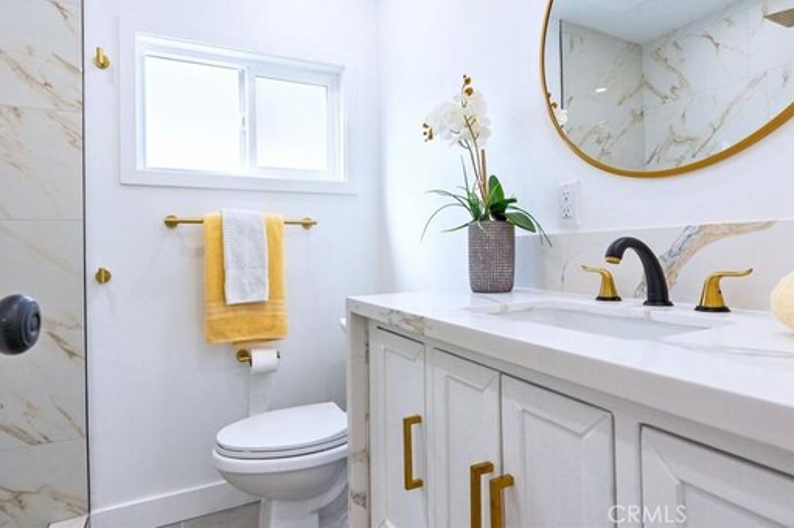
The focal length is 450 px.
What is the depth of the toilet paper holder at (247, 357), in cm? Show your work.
Edges: (235, 355), (280, 357)
Actual span ≈ 18.2 cm
Span in the image = √((280 - 235)² + (357 - 355)²) = 45 px
Distance from the camera = focal length × actual span / span in the image = 450 × 18.2 / 45 = 182.0 cm
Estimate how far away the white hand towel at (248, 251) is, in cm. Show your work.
Edges: (244, 210), (247, 303)
Actual span ≈ 36.5 cm
Span in the image = √((247 - 244)² + (303 - 210)²) = 93 px
Distance from the camera = focal length × actual span / span in the image = 450 × 36.5 / 93 = 176.6 cm
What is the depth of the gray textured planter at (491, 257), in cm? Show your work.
Edges: (491, 220), (492, 293)
Actual span ≈ 19.2 cm
Span in the image = √((492 - 491)² + (293 - 220)²) = 73 px
Distance from the camera = focal length × actual span / span in the image = 450 × 19.2 / 73 = 118.4 cm
